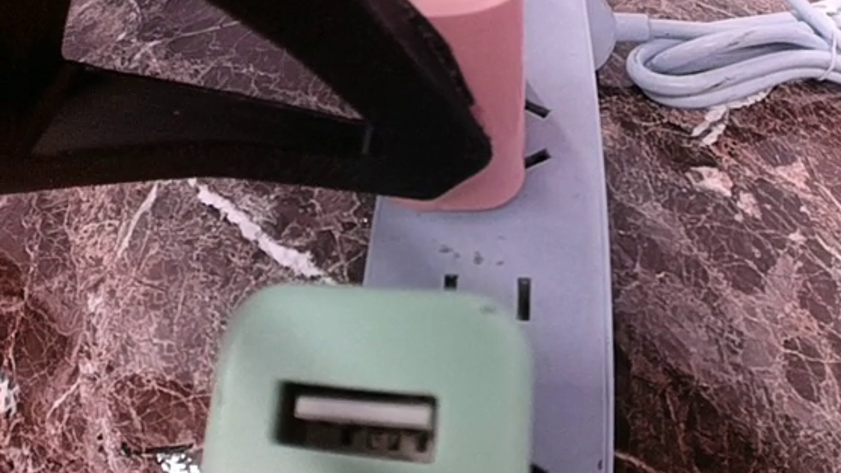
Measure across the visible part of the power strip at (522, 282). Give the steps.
Physical size ≈ 3.5 cm
Endpoints: (407, 287), (609, 279)
Size in pixels = √((609 − 407)² + (287 − 279)²) = 202 px
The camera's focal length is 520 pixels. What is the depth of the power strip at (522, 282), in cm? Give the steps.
Distance = focal length × physical size / size in pixels = 520 × 3.5 / 202 = 9.0 cm
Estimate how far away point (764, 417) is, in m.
0.118
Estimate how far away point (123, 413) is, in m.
0.129
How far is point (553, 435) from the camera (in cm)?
7.8
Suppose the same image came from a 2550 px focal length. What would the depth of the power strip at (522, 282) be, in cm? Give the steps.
Distance = focal length × physical size / size in pixels = 2550 × 3.5 / 202 = 44.2 cm
